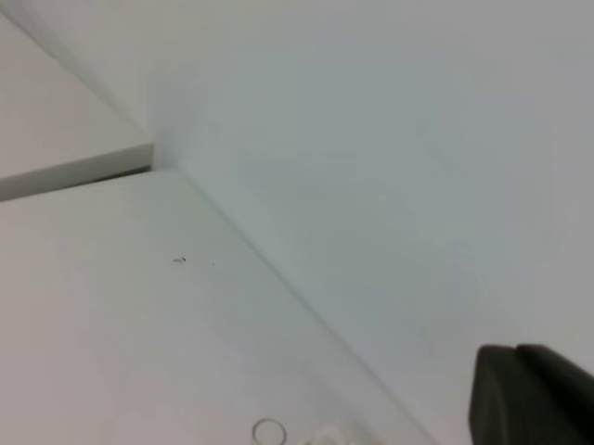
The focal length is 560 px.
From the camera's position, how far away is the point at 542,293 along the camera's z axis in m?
0.36

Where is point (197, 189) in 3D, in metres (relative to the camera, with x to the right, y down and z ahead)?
(-0.100, -0.055, 0.631)

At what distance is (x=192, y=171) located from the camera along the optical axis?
0.63 m

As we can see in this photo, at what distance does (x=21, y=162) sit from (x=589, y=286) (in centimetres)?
57.2

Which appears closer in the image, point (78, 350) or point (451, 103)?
point (451, 103)

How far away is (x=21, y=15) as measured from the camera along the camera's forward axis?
0.82m

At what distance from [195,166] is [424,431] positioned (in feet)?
1.17

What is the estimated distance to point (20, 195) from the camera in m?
0.61

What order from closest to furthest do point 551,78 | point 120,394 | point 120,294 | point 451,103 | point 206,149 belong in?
point 551,78
point 451,103
point 120,394
point 120,294
point 206,149

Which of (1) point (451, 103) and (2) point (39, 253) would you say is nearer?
(1) point (451, 103)

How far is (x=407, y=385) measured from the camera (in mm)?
466

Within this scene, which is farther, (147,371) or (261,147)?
(261,147)

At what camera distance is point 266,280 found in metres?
0.57

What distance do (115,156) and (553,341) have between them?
1.713ft

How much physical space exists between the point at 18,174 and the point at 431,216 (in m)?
0.45

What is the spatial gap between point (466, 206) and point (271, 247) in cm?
22.7

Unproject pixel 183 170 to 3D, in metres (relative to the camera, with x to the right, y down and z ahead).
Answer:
(-0.117, -0.078, 0.639)

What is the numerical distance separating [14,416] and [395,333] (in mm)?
291

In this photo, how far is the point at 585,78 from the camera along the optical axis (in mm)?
305

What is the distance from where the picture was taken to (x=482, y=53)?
34.3cm

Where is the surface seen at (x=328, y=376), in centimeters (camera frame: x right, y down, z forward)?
(3.6, 12.0, 49.2)

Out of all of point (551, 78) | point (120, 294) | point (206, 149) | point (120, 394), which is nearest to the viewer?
point (551, 78)

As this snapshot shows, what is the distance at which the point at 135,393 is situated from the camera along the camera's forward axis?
17.19 inches
